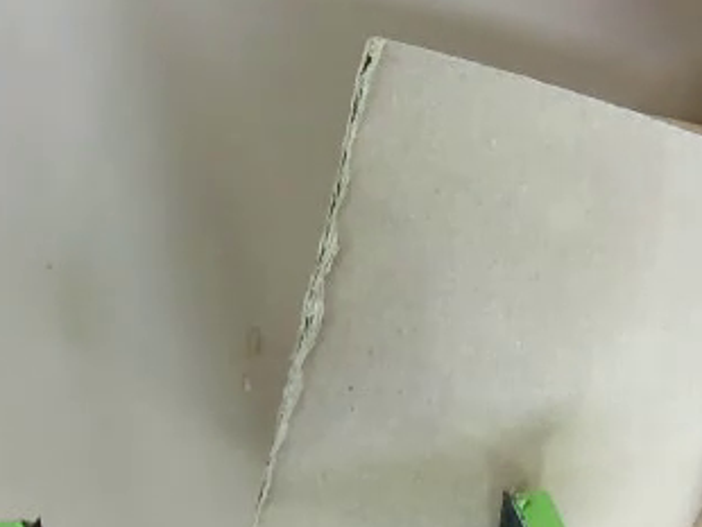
Between the spot at pixel [546, 451] and the spot at pixel [91, 306], which is at greater depth?
Answer: spot at pixel [91, 306]
What's the depth to the spot at pixel [490, 338] in mm? Digits only.
Answer: 141
What's the range from the camera to the spot at pixel [177, 28] in mm? Digits only.
Answer: 240
From this vantage point, how far off is the spot at pixel [685, 136] in mm? Digits only.
Answer: 140
In terms of distance to the camera, which is greater: the spot at pixel [275, 306] or the spot at pixel [499, 419]?
Answer: spot at pixel [275, 306]
